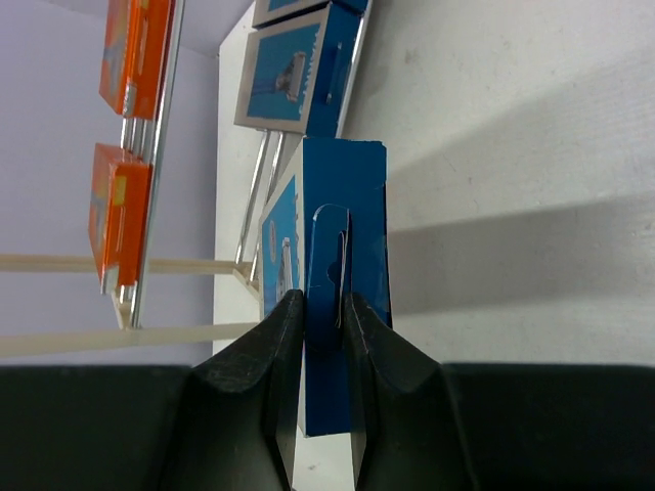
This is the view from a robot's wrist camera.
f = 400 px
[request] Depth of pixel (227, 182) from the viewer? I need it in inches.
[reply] 28 in
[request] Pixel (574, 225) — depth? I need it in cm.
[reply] 23 cm
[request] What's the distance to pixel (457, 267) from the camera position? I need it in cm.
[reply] 30 cm
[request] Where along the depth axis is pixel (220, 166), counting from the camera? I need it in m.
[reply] 0.74 m
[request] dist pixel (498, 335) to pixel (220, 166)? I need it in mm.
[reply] 597 mm
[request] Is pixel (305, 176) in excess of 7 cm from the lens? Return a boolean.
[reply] true
